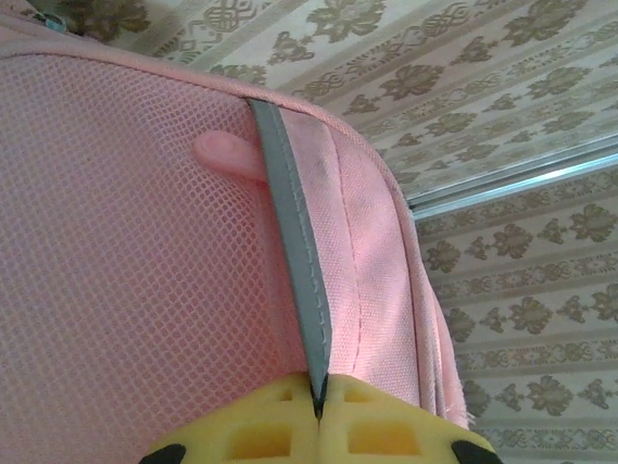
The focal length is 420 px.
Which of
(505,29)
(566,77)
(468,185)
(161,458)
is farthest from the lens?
(468,185)

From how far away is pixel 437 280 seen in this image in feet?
2.878

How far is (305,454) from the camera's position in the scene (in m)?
0.060

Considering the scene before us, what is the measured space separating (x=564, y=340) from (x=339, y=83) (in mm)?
608

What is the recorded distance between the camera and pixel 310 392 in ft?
0.260

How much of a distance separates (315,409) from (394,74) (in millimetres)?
448

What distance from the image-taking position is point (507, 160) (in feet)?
2.498

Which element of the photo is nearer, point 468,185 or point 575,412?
point 575,412

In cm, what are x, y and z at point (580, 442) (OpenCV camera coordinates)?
(45.8, 35.5, 69.8)

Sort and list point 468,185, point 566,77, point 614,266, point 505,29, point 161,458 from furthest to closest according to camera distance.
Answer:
point 468,185 → point 614,266 → point 566,77 → point 505,29 → point 161,458

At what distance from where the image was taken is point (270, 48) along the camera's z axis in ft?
1.297

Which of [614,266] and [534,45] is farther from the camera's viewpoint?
[614,266]

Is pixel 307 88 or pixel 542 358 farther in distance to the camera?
pixel 542 358

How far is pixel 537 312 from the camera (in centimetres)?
76.3

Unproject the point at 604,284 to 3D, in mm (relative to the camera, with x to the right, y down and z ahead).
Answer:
(504, 89, 711)

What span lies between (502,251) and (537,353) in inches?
7.69

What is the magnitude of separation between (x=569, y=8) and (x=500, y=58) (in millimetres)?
75

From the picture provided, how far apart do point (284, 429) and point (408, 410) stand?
2.2 cm

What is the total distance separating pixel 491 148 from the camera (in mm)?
695

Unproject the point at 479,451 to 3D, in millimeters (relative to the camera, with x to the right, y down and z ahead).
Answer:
(25, 32, 60)

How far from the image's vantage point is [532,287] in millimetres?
773

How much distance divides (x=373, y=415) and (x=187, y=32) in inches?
14.63

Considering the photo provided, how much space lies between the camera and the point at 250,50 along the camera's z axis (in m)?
0.394
